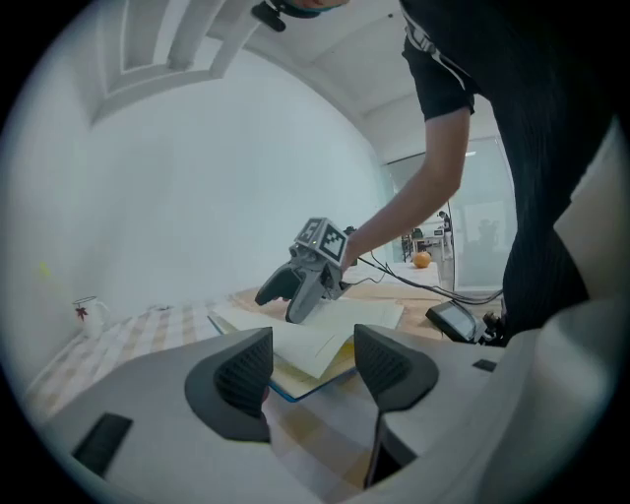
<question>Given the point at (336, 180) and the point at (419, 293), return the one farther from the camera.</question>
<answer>The point at (336, 180)</answer>
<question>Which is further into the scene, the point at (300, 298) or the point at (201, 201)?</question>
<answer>The point at (201, 201)</answer>
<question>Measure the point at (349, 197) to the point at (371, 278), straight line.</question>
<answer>37.9 in</answer>
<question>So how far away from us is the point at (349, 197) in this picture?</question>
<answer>50.3 in</answer>
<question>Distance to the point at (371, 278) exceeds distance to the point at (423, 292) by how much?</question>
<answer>8.3 in</answer>
